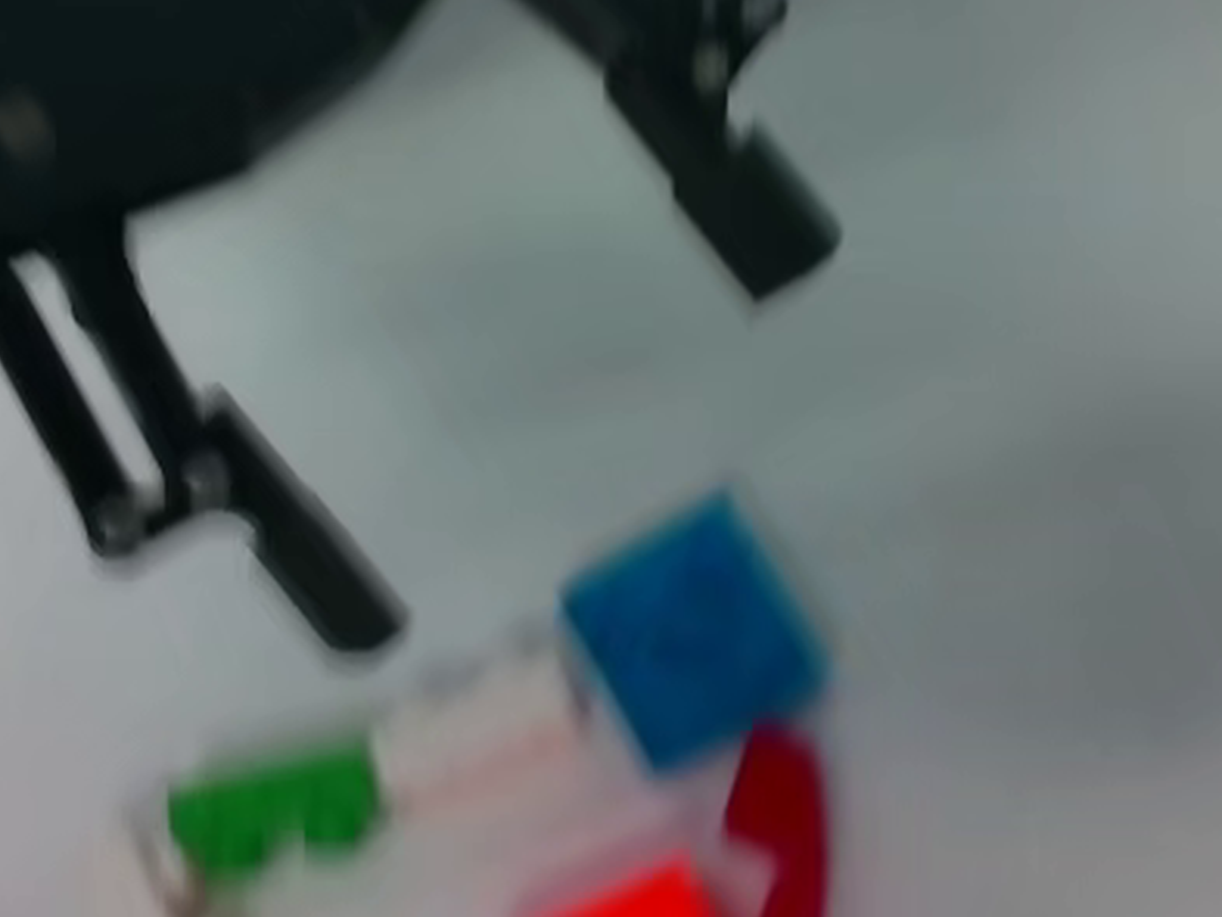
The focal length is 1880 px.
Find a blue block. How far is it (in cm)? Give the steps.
Pixel: (694, 629)
Edges: (638, 540), (750, 727)
Size in the image = √((750 - 638)² + (727 - 540)²) = 218 px
Real size ≈ 3.3 cm
Depth = focal length · real size / size in the image = 1880 · 3.3 / 218 = 28.5 cm
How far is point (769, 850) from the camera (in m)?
0.276
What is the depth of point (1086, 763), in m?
0.283
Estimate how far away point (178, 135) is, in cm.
16.2
